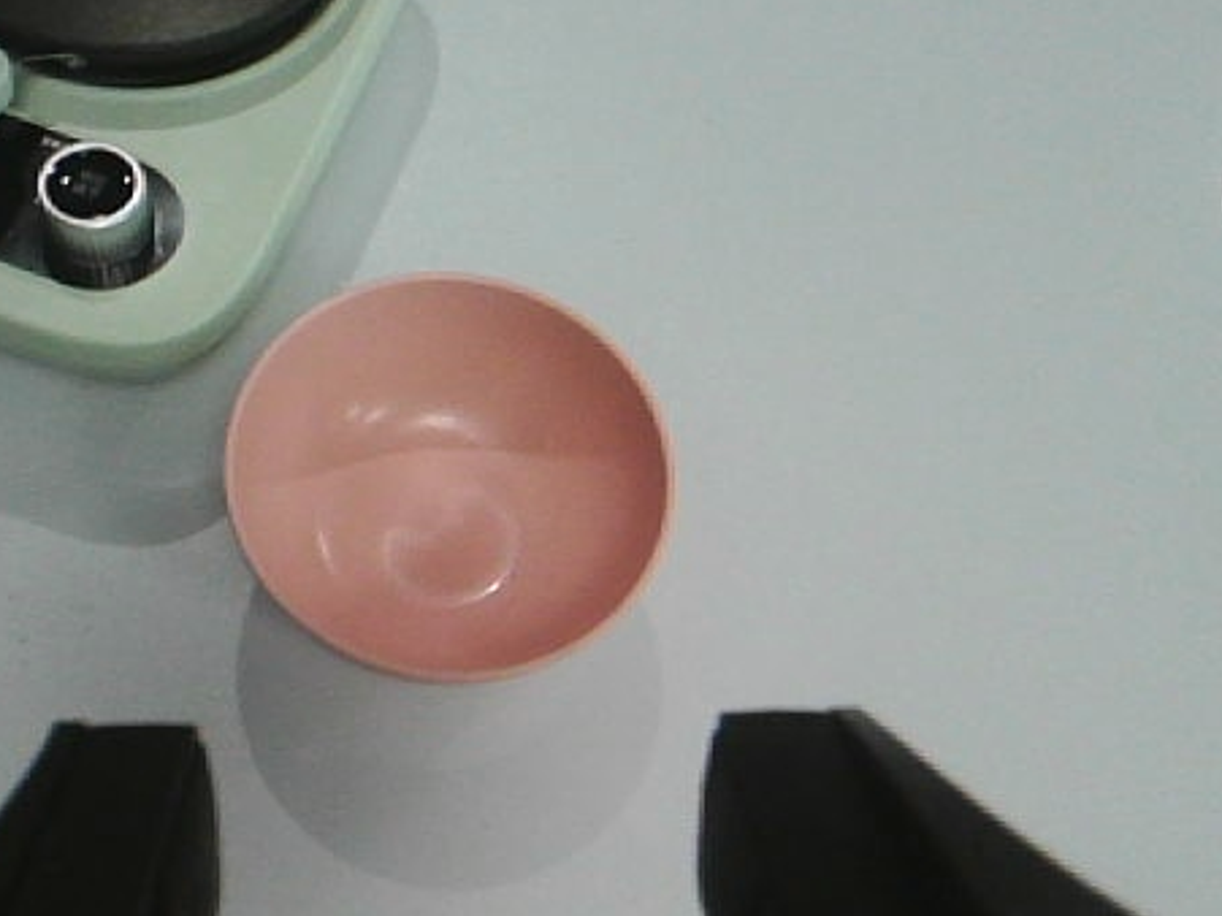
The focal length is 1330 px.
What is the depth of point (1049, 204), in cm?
52.9
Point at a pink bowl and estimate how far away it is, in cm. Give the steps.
Pixel: (451, 453)
Endpoints: (226, 476), (670, 476)
Size in pixels = 670 - 226 = 444 px
Real size ≈ 13.5 cm
Depth = focal length × real size / size in pixels = 1330 × 13.5 / 444 = 40.4 cm
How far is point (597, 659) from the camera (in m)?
0.437
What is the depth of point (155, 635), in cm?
42.8
